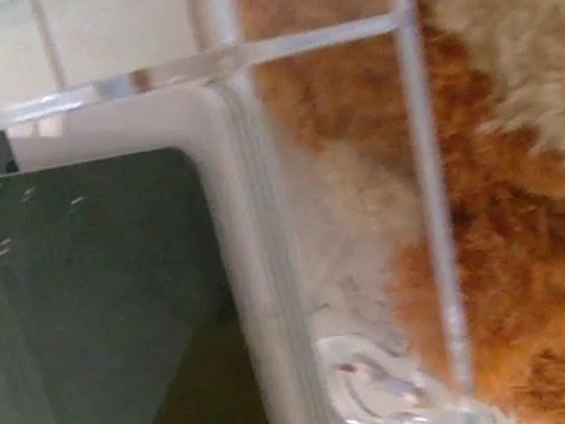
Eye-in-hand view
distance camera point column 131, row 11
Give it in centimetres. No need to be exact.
16 cm
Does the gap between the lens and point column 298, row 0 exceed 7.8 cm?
Yep
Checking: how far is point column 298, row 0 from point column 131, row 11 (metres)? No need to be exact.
0.05 m
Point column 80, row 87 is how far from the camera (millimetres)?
153 mm
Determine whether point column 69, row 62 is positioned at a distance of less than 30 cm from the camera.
Yep
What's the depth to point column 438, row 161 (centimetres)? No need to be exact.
14 cm
